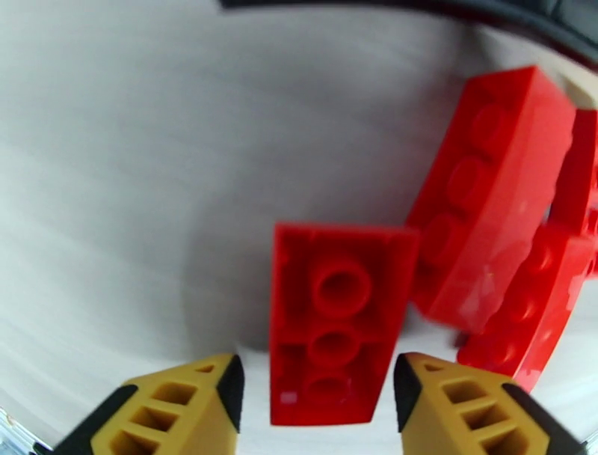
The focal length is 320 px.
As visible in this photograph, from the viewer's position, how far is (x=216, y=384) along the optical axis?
68 mm

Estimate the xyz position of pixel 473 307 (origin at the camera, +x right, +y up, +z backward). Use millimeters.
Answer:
(39, -20, -65)

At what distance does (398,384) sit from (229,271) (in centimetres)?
6.4

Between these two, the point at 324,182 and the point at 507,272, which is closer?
the point at 507,272

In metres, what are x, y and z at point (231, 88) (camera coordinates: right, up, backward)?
(-0.021, 0.035, -0.076)

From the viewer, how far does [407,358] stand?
82mm

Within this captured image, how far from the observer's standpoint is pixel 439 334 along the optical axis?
10.3 cm

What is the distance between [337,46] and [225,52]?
3.0 centimetres

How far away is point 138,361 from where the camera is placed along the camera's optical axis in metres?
0.094

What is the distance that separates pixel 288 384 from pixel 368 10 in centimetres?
10.9

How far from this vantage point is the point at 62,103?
6.9 centimetres

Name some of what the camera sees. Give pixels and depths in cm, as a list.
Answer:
- tabletop [112,186]: 7.8 cm
- upturned red brick [336,321]: 7.4 cm

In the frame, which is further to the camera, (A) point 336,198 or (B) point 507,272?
(A) point 336,198

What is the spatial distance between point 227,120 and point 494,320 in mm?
104

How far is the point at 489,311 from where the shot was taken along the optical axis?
0.065 m

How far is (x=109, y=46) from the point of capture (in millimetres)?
67

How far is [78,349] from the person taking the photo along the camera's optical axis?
0.297 feet
